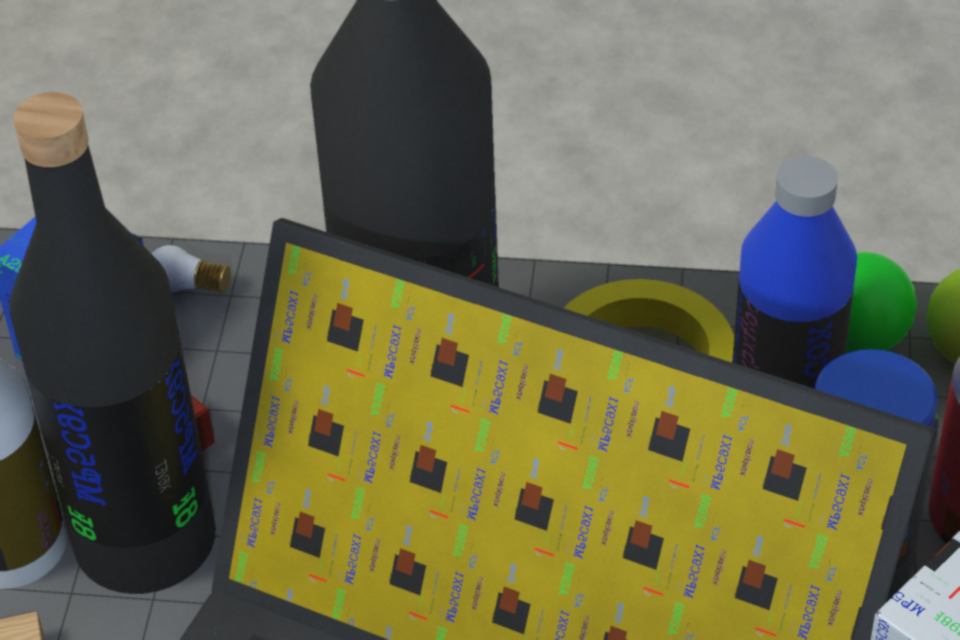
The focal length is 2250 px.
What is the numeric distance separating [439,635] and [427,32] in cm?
29.7

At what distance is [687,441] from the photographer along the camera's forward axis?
1.03 m

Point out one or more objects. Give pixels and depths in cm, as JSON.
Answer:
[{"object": "bottle", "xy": [106, 370], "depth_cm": 104.5}]

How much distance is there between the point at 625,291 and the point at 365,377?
235 millimetres

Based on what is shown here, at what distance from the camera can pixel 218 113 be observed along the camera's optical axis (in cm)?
274.7

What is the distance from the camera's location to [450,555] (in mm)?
1097

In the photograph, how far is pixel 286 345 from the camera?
1104mm

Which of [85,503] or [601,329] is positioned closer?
[601,329]

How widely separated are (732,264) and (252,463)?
58.27 inches

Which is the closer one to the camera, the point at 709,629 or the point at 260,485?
the point at 709,629

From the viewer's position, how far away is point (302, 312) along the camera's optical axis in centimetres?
109.6

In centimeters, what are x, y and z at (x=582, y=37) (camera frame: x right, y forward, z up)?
(12.9, 282.4, 35.5)

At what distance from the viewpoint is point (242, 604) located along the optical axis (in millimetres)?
1151

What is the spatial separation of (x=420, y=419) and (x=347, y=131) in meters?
0.14

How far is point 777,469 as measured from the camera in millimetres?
1020

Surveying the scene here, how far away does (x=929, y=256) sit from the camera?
2.55 m

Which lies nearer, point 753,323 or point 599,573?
point 599,573

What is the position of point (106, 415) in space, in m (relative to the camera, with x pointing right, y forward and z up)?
(-0.177, 1.067, -0.045)
